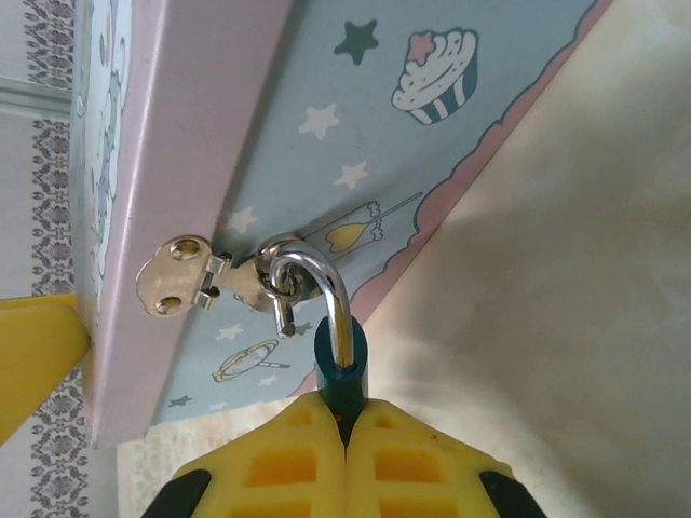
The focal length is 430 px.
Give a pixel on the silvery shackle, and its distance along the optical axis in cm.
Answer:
(342,313), 8.2 cm

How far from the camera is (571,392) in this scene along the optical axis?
0.083 m

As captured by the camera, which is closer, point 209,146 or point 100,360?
point 209,146

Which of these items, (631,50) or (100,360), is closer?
(631,50)

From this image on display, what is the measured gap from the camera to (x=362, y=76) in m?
0.067

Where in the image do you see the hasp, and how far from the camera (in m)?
[178, 280], 0.081 m

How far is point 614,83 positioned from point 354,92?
0.159 feet

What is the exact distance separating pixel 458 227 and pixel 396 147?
0.033m

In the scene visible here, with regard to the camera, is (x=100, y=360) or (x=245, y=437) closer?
(x=245, y=437)

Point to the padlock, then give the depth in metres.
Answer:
(337, 378), 0.084 metres

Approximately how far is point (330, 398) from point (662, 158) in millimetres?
74

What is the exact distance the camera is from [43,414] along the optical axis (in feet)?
2.039

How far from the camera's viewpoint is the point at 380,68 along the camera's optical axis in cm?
6.7

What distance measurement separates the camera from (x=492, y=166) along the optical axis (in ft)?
0.320

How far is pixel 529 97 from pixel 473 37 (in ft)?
0.079

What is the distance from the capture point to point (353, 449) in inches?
2.76

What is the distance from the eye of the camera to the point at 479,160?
0.314ft

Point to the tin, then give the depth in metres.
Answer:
(432,162), 0.089 metres

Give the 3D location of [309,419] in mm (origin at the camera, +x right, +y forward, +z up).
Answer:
(-7, 82, -30)

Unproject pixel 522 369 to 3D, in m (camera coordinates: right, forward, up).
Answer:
(0.038, 0.092, -0.023)

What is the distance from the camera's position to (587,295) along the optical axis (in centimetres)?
8.0
